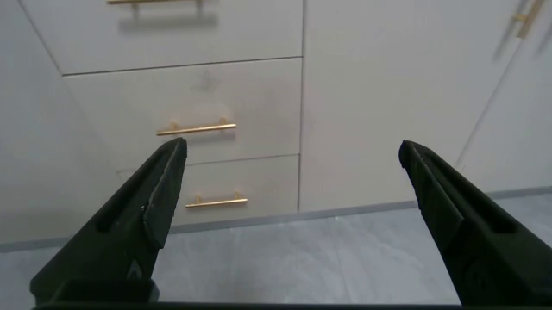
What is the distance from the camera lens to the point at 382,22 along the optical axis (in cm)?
45.3

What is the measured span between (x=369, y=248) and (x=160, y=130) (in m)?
0.621

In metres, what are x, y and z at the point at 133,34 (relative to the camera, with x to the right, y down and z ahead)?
(-0.213, -0.183, 0.426)

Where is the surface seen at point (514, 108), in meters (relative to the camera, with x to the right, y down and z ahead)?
(0.538, -0.106, 0.625)

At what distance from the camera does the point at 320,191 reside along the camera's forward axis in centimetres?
76.6

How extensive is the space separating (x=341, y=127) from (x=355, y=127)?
33mm

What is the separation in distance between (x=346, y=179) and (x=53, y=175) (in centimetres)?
68.8

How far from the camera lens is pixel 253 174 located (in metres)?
0.688

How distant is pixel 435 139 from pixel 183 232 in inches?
28.33

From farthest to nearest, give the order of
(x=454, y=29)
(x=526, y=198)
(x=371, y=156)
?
(x=526, y=198) > (x=371, y=156) > (x=454, y=29)

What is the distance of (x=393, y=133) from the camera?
2.100 ft

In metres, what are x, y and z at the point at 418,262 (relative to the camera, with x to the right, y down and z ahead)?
(0.386, 0.285, 0.748)

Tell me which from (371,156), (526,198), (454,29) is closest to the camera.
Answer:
(454,29)

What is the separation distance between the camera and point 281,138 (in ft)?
2.010

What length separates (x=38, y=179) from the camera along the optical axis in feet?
2.050

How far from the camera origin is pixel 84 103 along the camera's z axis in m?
0.501

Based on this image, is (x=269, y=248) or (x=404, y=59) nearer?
(x=404, y=59)

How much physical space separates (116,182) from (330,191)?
53.5 centimetres

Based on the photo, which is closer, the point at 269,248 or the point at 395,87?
the point at 395,87

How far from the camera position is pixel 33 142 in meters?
0.550

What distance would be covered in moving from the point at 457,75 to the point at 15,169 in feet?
3.033

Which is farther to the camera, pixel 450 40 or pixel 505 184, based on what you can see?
pixel 505 184

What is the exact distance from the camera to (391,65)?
514 mm
